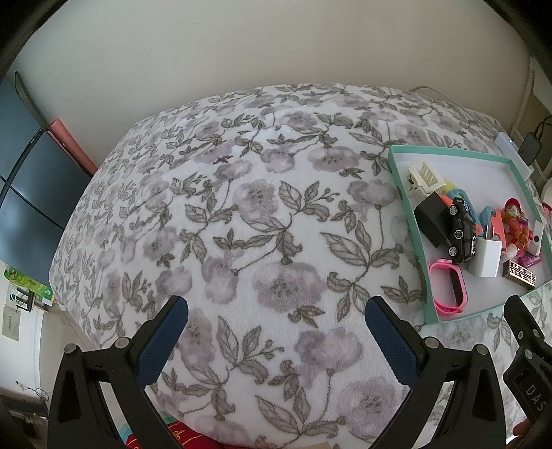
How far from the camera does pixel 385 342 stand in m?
0.081

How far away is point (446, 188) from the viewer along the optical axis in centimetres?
20.8

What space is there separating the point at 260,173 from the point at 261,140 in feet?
0.274

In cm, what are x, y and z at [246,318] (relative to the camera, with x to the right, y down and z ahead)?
(-3.1, 8.8, 21.8)

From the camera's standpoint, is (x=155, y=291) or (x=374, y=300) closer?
(x=374, y=300)

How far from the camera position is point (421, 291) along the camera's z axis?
7.25 inches

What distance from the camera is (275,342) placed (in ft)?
0.654

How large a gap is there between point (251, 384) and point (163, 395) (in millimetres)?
128

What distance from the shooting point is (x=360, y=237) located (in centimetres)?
23.0

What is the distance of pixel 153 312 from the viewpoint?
244 mm

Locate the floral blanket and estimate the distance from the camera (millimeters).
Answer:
[262,214], 275 millimeters

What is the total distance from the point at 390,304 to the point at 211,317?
0.649 ft

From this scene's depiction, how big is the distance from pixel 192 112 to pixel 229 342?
58.2 cm

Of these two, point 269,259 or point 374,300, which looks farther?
point 269,259

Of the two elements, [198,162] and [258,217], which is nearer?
[258,217]

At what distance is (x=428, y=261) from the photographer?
19.2cm

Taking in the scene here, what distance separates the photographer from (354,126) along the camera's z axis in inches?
12.34

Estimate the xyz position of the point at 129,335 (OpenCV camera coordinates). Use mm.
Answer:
(-217, 145, 236)
